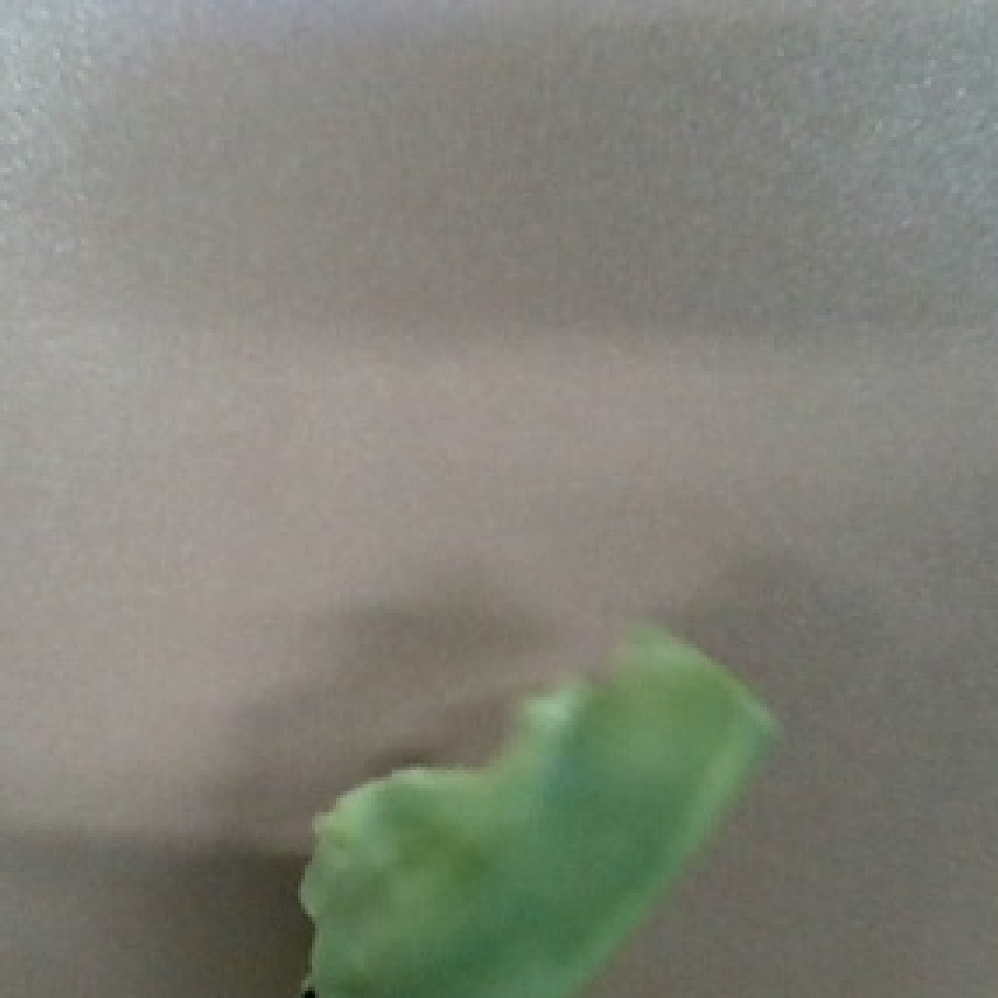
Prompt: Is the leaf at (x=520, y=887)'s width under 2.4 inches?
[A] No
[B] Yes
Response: [B] Yes

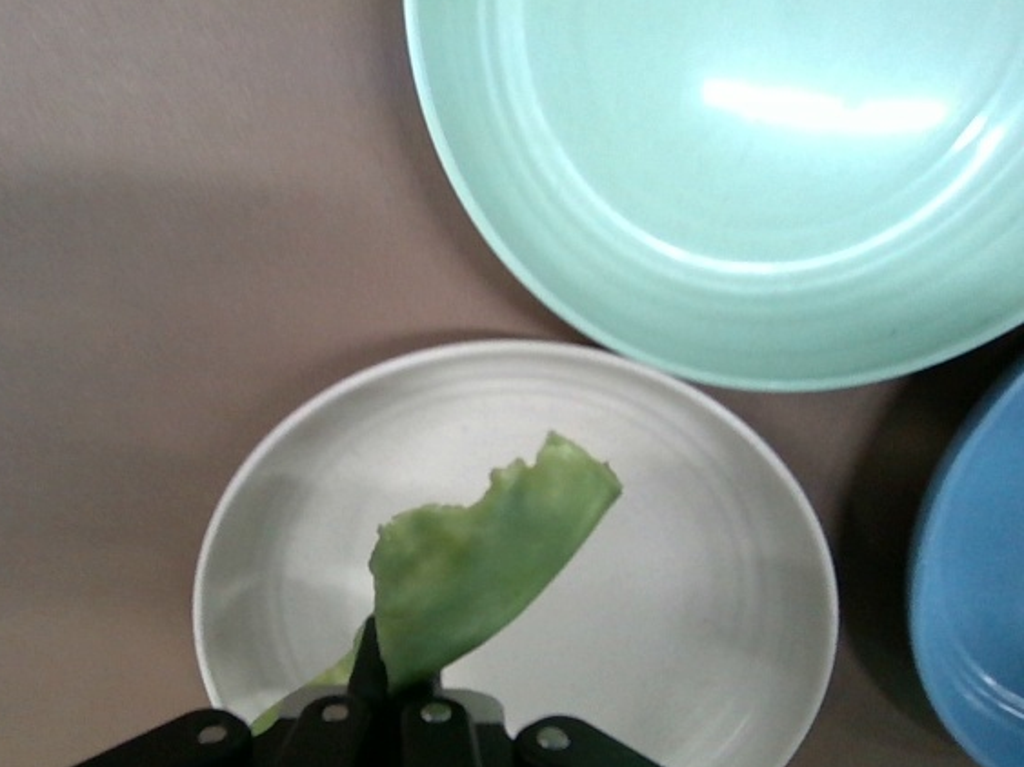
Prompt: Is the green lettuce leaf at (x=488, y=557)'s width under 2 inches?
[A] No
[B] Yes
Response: [B] Yes

